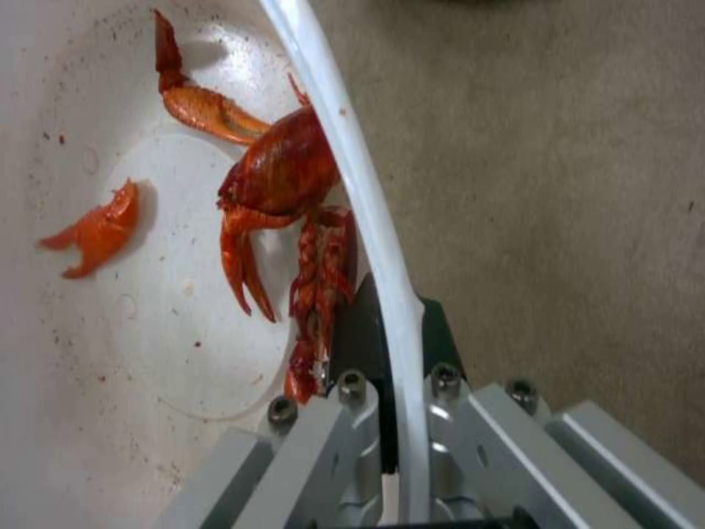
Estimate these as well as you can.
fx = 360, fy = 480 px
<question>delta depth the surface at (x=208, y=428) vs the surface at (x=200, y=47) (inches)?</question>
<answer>1.2 in.</answer>
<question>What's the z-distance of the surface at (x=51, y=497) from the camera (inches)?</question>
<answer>6.9 in.</answer>
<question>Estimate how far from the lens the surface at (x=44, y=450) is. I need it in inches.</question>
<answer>7.0 in.</answer>
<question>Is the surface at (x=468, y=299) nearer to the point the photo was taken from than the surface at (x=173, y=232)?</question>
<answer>No.</answer>
